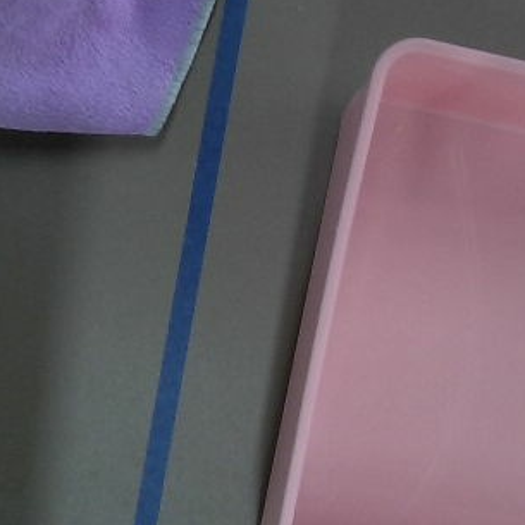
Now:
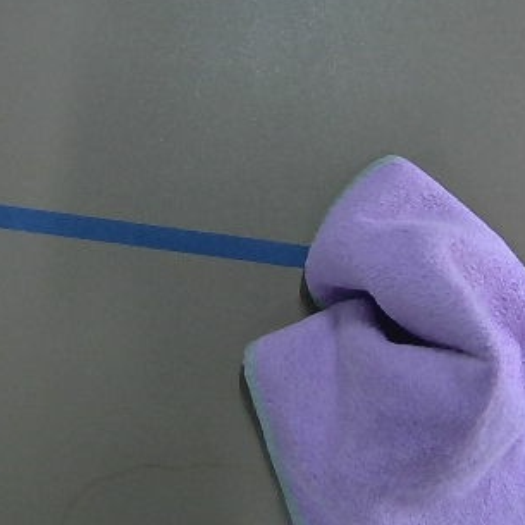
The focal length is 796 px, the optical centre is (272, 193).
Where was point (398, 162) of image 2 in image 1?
out of view
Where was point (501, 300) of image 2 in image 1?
out of view
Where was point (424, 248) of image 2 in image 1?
out of view
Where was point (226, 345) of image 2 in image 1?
out of view
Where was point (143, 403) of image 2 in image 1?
out of view
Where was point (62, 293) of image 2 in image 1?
out of view
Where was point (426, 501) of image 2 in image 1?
out of view
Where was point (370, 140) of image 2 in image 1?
out of view
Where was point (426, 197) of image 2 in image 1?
out of view
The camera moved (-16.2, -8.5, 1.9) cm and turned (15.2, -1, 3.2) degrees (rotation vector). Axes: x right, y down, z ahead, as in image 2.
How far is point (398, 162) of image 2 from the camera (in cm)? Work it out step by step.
Match in image 1: out of view, so can't triangulate
Depth ≈ 33.8 cm
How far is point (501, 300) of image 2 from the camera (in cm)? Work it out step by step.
Match in image 1: out of view, so can't triangulate
Depth ≈ 31.2 cm
